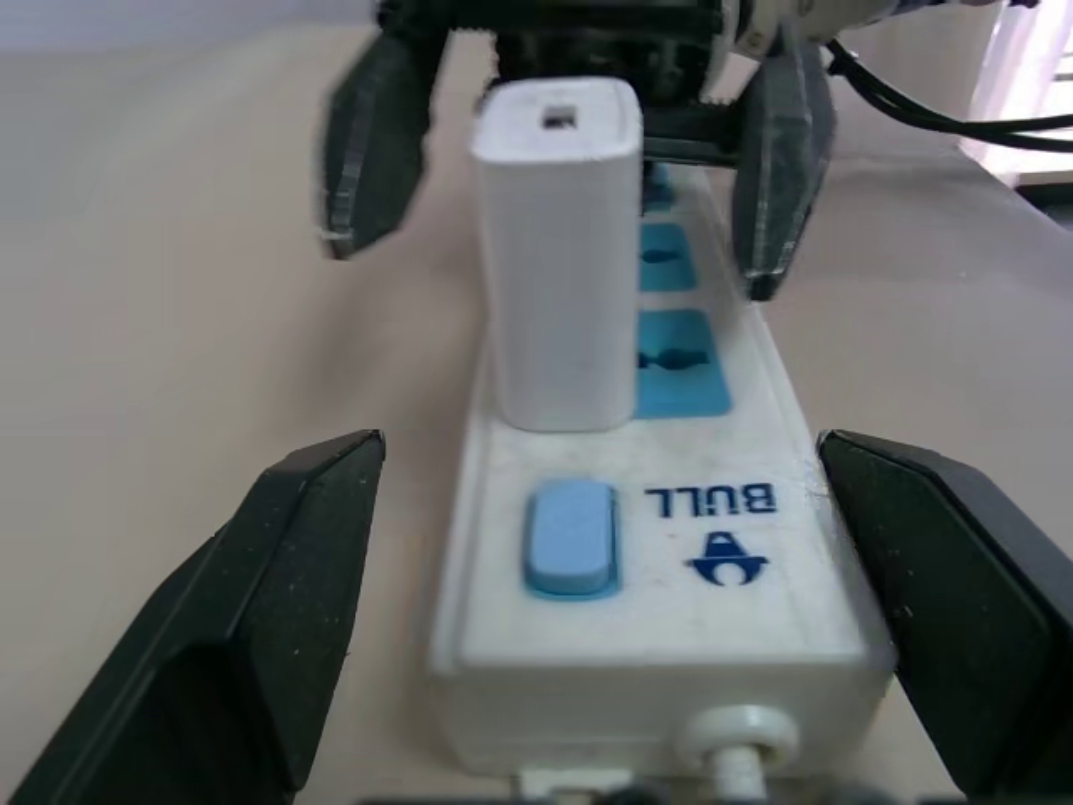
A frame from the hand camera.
Edge to edge, the blue switch at <572, 552> spans 1.3 cm.
The camera is separated from the blue switch at <572, 552> by 9.0 cm.
From where the picture was taken, the power strip at <698, 619> is about 8.5 cm away.
